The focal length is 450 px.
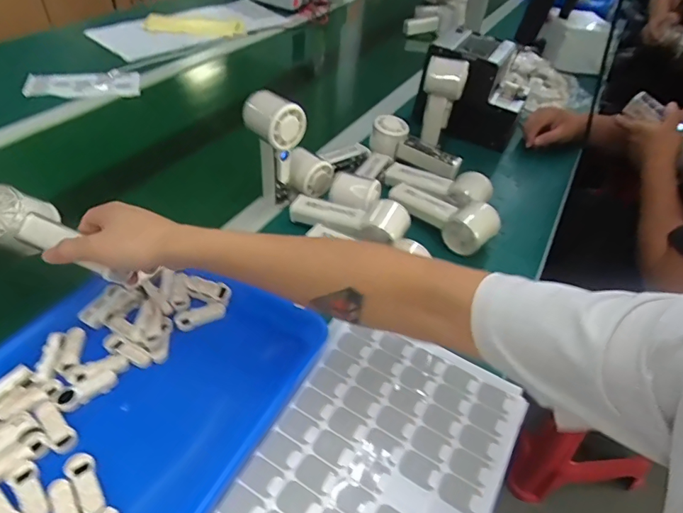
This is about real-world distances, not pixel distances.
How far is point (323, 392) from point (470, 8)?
4.847 feet

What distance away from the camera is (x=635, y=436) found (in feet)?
0.939

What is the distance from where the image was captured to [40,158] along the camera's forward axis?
857 mm

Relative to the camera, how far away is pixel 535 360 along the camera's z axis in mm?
294

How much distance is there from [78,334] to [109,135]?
562 millimetres

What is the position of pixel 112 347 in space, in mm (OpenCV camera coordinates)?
(-225, 89, 442)

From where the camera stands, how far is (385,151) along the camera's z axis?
756 millimetres

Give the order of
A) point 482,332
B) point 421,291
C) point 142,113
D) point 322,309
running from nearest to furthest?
point 482,332
point 421,291
point 322,309
point 142,113

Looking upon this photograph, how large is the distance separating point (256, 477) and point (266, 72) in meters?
1.384

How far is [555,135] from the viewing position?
0.820 m

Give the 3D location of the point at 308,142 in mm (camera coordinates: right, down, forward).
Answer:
(-142, -487, 1931)

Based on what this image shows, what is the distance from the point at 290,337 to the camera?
0.481 meters

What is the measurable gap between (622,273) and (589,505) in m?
0.529

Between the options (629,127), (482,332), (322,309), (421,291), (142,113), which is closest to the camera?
(482,332)

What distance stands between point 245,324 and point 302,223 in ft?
0.585

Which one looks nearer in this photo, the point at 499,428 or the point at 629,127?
the point at 499,428

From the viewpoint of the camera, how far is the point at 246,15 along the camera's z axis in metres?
1.251

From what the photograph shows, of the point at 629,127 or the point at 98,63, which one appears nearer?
the point at 629,127

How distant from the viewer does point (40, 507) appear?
340 mm

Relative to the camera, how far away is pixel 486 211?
1.923 feet

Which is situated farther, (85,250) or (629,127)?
(629,127)

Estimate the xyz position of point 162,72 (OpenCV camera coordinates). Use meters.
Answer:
(-0.356, -0.365, 0.895)

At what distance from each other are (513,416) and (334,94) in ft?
5.050
